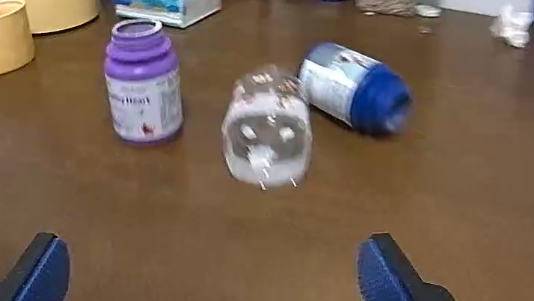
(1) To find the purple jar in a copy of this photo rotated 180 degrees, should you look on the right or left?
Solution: right
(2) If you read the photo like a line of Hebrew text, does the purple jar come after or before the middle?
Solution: after
